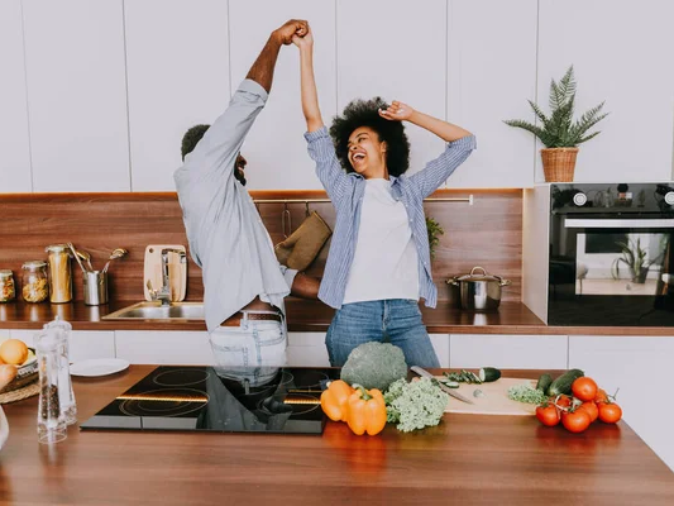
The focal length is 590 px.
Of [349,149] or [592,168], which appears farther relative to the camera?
[592,168]

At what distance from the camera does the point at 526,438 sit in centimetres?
123

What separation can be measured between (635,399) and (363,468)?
190 cm

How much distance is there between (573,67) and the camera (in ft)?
8.58

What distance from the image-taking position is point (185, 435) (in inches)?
50.1

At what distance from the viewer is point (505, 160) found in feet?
8.90

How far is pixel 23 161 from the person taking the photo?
2.95 metres

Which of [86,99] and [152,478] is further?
[86,99]

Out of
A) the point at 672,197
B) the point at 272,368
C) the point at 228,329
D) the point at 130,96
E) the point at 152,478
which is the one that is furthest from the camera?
the point at 130,96

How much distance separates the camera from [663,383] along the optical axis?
8.28 feet

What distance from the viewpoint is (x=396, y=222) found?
2.14 meters

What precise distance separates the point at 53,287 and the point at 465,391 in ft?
8.27

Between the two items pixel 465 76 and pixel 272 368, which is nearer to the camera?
pixel 272 368

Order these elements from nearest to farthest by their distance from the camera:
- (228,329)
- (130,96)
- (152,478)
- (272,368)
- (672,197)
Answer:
(152,478) < (272,368) < (228,329) < (672,197) < (130,96)

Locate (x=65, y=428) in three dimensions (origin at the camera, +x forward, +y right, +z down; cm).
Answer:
(129, -59, 38)

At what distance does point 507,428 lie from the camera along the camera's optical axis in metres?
1.28

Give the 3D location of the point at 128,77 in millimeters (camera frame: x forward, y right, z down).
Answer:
(2856, -1000, -840)

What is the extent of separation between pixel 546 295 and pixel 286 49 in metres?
1.63

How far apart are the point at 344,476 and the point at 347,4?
88.3 inches

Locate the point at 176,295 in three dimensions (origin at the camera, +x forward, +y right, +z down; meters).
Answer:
(3.21, -0.87, 0.23)

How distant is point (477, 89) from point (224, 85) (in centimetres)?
118

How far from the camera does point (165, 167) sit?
2.88 meters

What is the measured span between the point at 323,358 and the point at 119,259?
4.60 ft
